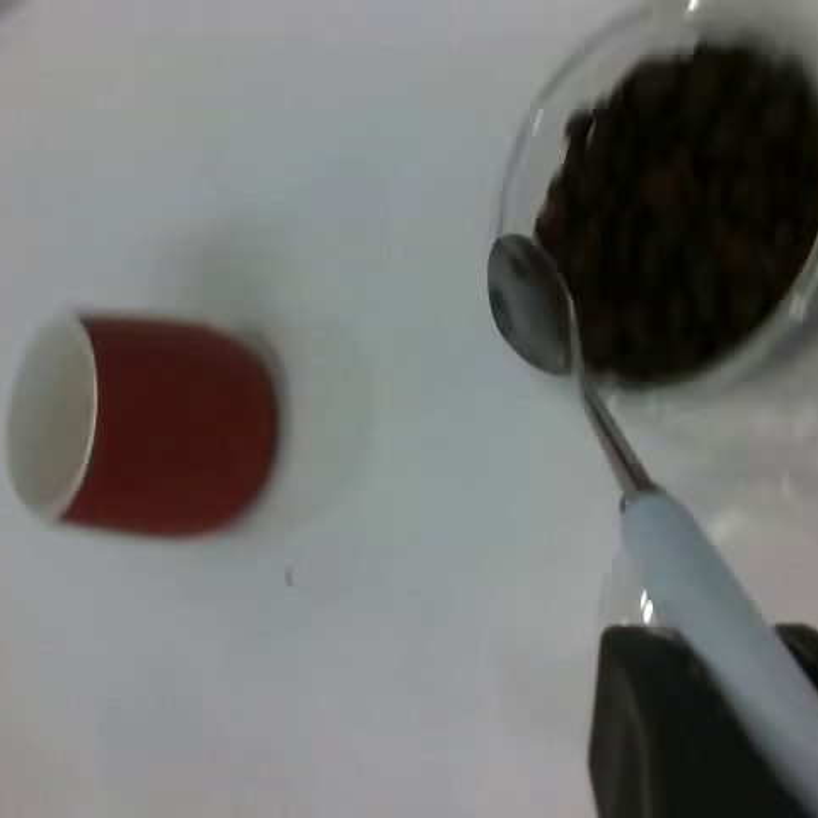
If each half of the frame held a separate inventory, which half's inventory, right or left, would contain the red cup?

Left

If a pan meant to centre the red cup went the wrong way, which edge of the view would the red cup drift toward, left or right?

Left

